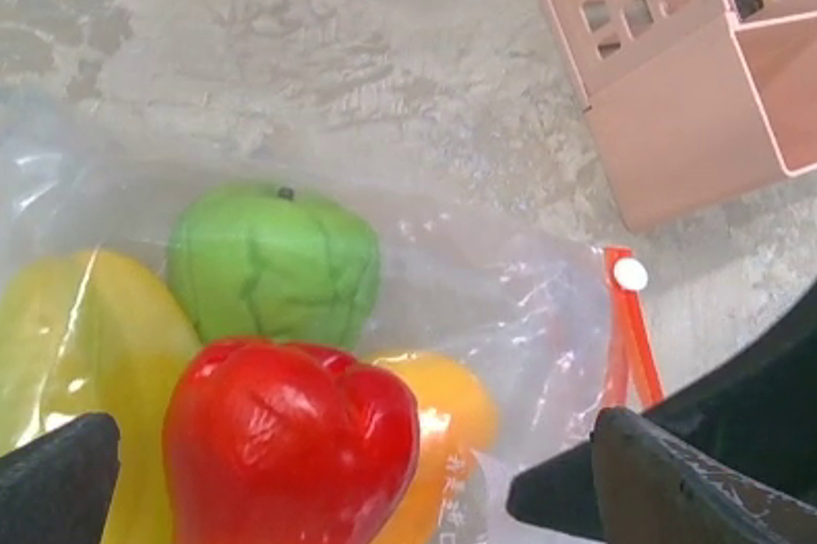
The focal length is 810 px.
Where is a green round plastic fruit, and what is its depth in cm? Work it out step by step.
Location: (278, 263)
Endpoints: (170, 260), (378, 269)
Span in the image = √((378 − 170)² + (269 − 260)²) = 208 px
Real span ≈ 6.2 cm
Distance from the camera = focal length × real span / span in the image = 810 × 6.2 / 208 = 24.1 cm
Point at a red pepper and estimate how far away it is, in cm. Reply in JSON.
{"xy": [288, 439], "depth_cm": 17.9}
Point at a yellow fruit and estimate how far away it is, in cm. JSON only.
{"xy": [458, 410], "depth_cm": 26.3}
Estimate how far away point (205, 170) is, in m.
0.30
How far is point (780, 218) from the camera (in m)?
0.44
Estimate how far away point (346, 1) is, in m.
0.34
